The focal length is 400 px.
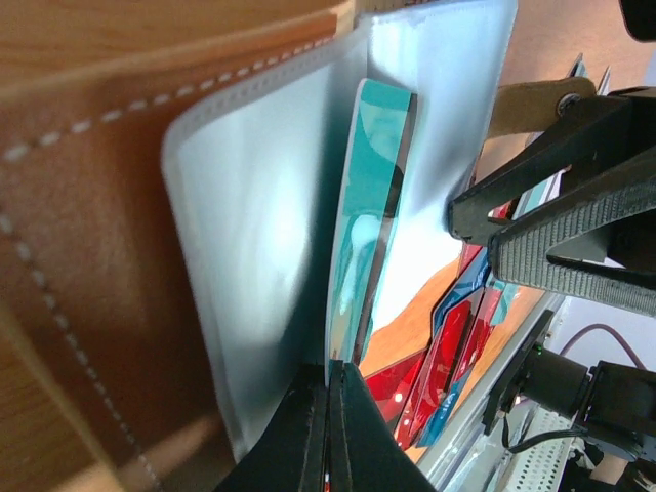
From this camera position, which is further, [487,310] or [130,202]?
[487,310]

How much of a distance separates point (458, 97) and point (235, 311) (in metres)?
0.091

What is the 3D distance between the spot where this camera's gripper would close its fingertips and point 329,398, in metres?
0.020

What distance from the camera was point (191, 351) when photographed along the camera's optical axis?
0.276ft

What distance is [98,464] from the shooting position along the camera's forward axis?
7.8 centimetres

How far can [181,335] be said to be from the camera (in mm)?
81

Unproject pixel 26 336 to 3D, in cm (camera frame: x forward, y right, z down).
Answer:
(6.0, -4.5, 1.4)

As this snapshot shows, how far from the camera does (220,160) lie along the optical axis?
0.228 ft

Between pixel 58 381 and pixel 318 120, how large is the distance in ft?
0.221

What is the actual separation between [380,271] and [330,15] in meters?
0.063

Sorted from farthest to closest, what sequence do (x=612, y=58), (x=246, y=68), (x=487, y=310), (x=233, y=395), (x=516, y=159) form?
(x=612, y=58) > (x=487, y=310) > (x=516, y=159) > (x=233, y=395) > (x=246, y=68)

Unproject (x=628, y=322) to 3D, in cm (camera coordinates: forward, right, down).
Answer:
(65.2, 49.9, 13.0)

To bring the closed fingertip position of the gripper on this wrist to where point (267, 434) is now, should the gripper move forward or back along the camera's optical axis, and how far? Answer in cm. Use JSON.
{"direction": "back", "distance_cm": 3.3}

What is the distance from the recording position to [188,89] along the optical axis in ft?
0.217

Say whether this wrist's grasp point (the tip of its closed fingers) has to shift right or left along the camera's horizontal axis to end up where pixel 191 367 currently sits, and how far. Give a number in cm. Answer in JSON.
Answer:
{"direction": "left", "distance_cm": 2.9}

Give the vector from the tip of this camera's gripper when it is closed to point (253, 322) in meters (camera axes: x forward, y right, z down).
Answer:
(-0.007, -0.016, -0.016)

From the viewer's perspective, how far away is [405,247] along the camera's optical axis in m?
0.136

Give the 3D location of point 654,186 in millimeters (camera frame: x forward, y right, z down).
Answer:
(107, 89, -15)

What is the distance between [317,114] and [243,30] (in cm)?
2.1

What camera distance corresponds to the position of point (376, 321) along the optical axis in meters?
0.142

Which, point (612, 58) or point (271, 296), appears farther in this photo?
point (612, 58)

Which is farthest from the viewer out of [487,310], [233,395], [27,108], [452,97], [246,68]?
[487,310]

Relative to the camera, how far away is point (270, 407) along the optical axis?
104mm

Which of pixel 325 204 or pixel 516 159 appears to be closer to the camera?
pixel 325 204

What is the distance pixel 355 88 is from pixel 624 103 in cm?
11.7

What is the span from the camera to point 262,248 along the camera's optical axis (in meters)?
0.083

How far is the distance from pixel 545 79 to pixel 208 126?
210 mm
